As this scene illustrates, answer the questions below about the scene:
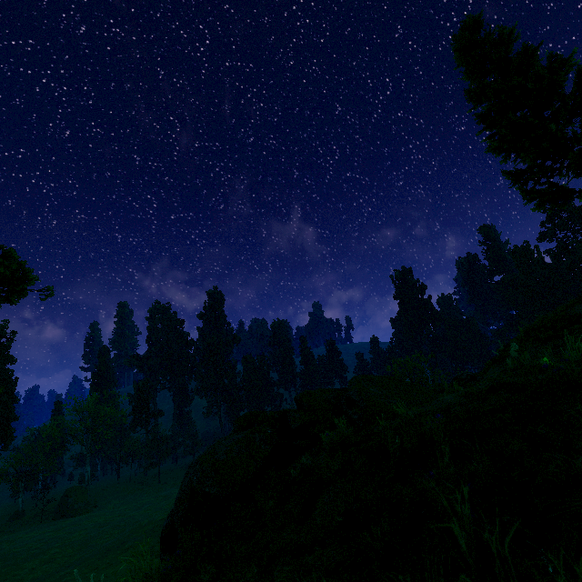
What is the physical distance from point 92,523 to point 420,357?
62402mm

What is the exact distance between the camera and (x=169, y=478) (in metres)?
73.9

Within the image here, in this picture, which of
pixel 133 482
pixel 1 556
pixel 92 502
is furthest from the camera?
pixel 133 482

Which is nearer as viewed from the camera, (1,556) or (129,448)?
(1,556)

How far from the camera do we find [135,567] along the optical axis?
2.69 m

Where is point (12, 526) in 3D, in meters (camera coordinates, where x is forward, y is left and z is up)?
(57.31, 54.89, -46.30)

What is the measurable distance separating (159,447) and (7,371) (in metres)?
38.8

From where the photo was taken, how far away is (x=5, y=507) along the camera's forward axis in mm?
70875

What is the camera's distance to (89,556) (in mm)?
34594

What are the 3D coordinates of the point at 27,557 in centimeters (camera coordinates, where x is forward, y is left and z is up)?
(3841, 3475, -3523)

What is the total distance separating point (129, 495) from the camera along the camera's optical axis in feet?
218

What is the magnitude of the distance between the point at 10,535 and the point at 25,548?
18.8m

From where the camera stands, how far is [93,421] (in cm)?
6888

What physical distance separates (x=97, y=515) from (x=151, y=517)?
23600 millimetres

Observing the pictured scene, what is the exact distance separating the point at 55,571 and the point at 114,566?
8954 mm

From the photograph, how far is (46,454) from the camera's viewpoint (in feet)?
260

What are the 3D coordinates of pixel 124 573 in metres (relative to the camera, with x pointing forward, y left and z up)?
(28.16, 16.15, -27.32)

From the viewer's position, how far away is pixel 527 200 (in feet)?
45.0

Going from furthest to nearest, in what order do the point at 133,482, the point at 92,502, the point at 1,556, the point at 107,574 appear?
the point at 133,482, the point at 92,502, the point at 1,556, the point at 107,574

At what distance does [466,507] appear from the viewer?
4.20ft

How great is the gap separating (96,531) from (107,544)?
11.2m

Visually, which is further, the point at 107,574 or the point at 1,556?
the point at 1,556
